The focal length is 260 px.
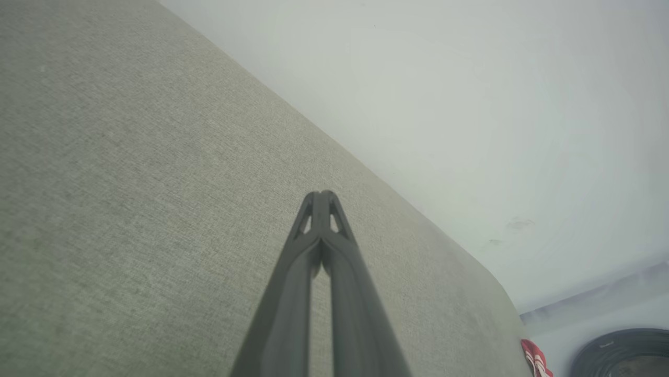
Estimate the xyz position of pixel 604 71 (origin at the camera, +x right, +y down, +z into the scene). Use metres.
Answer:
(0.603, -0.238, 0.532)

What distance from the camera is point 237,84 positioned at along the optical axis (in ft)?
1.155

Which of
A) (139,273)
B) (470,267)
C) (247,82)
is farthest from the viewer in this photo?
(470,267)

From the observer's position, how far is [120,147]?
179mm

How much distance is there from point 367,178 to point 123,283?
35.3 centimetres

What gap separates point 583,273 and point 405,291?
1030 mm

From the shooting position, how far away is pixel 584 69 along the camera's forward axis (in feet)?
1.754

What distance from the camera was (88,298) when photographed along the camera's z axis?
12.4 cm

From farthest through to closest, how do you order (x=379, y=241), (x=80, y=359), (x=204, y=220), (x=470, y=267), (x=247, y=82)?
(x=470, y=267) → (x=247, y=82) → (x=379, y=241) → (x=204, y=220) → (x=80, y=359)

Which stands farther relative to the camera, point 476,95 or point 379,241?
point 476,95

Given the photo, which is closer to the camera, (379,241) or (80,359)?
(80,359)

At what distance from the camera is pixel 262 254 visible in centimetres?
20.5

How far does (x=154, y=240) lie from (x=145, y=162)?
0.204 feet

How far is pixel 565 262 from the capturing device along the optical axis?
0.860m

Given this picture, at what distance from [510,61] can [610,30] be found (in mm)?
208

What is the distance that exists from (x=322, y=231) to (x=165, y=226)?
13.9cm

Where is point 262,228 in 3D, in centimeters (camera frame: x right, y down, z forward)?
(-6.1, 4.2, 21.9)

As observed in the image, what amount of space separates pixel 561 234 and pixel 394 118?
0.688m

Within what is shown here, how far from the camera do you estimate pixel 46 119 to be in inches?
6.15

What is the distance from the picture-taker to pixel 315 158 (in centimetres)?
35.4

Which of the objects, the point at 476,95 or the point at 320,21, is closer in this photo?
the point at 320,21

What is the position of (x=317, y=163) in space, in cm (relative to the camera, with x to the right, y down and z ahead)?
(-2.1, -2.1, 35.0)

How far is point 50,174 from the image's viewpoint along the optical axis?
0.141 meters
